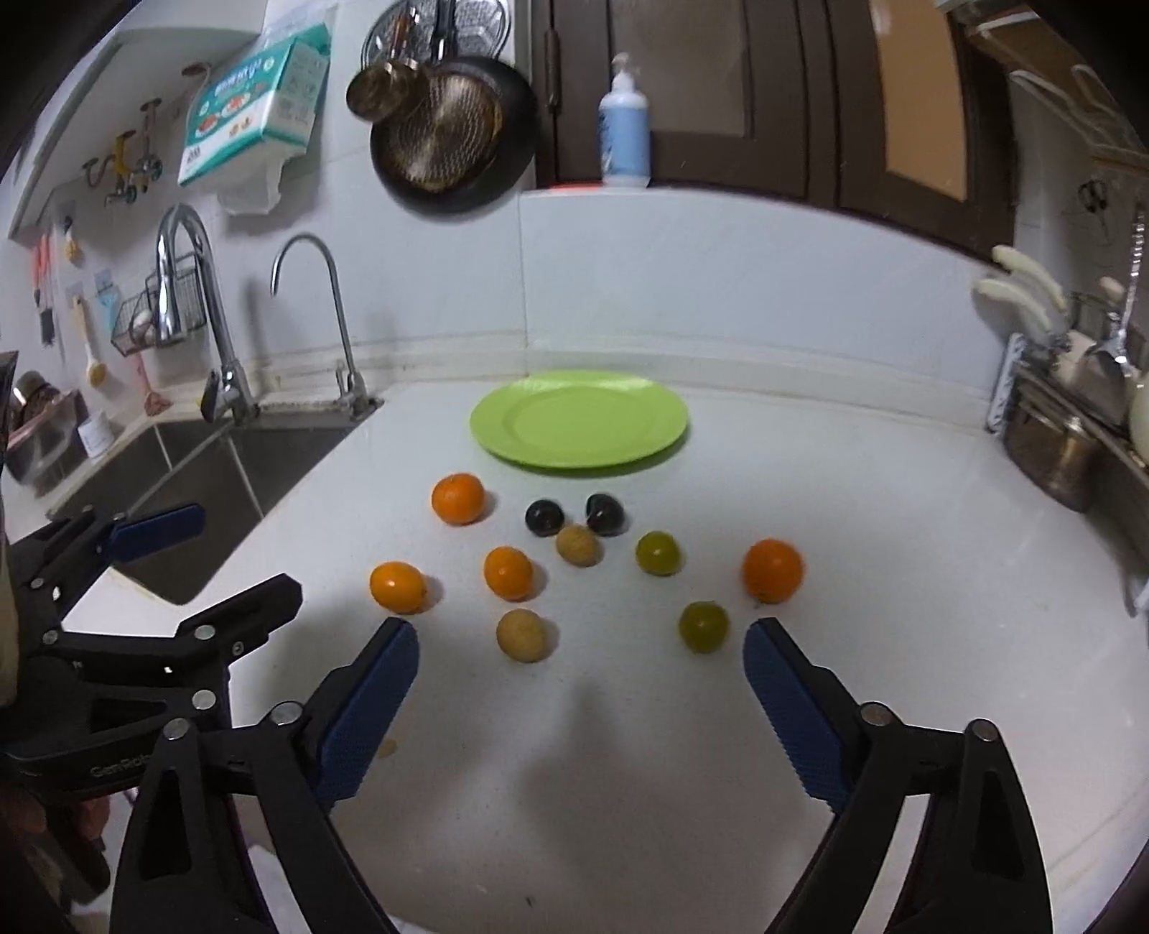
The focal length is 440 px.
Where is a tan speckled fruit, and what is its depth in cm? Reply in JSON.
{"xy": [576, 543], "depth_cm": 27.9}
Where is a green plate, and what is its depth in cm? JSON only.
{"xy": [560, 419], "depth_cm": 45.2}
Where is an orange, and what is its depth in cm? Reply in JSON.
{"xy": [772, 569], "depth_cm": 23.7}
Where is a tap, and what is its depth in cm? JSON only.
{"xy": [225, 390], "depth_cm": 52.3}
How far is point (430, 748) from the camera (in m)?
0.183
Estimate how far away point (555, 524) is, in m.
0.305
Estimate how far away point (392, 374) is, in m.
0.589
